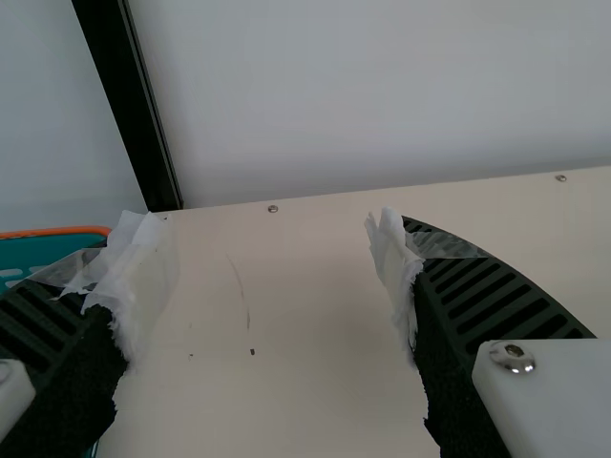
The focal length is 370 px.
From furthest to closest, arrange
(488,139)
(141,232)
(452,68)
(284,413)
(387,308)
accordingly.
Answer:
(488,139), (452,68), (387,308), (284,413), (141,232)

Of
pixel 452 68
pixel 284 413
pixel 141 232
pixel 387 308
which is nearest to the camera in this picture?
pixel 141 232

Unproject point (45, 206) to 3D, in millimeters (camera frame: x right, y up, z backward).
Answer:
(-367, 23, -520)

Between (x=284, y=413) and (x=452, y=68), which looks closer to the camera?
(x=284, y=413)

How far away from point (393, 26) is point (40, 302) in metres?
0.45

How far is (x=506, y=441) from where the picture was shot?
2.29 inches

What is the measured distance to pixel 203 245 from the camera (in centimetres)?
44.7

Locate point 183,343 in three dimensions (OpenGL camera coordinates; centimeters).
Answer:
(-11.8, -11.7, -35.8)

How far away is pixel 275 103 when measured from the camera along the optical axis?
47.2 centimetres

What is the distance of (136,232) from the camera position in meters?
0.11

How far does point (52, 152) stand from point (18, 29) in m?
0.14

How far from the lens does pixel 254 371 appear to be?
1.119 ft

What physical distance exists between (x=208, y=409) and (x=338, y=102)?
1.243ft

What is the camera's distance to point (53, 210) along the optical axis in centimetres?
52.6

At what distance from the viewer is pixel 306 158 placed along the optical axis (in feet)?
1.74

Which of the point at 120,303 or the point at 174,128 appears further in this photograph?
the point at 174,128

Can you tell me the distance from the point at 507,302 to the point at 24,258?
48.3 cm

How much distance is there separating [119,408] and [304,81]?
0.40 m

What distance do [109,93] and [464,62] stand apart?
42.4 centimetres

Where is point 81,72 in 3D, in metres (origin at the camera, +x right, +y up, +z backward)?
(-0.251, 0.170, -0.414)

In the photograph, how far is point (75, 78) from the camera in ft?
1.37

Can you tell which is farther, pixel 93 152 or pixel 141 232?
pixel 93 152

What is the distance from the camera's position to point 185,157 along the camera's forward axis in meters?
0.50
